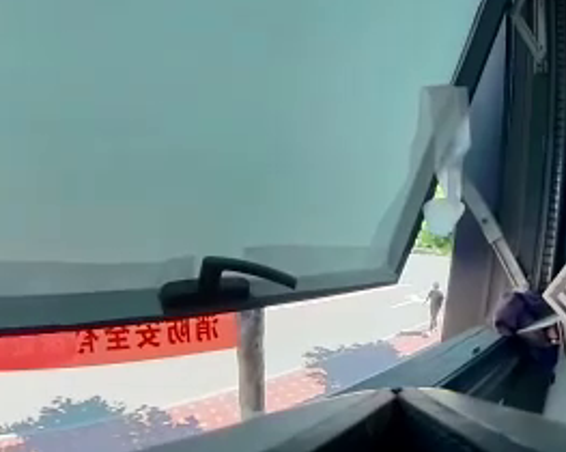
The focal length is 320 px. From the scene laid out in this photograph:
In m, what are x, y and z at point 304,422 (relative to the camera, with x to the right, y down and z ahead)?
(0.003, 0.055, 0.085)

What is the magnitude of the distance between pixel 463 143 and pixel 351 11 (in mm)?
300

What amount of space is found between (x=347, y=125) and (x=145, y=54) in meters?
0.29

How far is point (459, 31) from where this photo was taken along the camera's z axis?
1.606 ft

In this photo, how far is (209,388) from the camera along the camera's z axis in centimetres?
292.8

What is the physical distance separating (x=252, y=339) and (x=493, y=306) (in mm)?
3026

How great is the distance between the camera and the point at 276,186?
47.3 cm

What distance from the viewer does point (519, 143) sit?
457 mm

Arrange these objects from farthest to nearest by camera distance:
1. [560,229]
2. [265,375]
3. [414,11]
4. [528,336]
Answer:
[265,375]
[414,11]
[560,229]
[528,336]

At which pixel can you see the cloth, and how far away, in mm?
[521, 311], 358 mm

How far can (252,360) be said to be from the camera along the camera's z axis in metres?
3.27

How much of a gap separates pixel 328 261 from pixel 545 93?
19.04 inches

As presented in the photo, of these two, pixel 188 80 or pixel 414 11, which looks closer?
pixel 188 80

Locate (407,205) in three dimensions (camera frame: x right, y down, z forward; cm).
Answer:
(24.1, -4.2, 60.5)

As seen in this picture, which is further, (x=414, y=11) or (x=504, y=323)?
(x=414, y=11)

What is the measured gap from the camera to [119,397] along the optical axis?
245.7 cm

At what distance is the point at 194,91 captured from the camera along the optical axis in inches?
14.62

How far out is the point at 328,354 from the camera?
120.09 inches
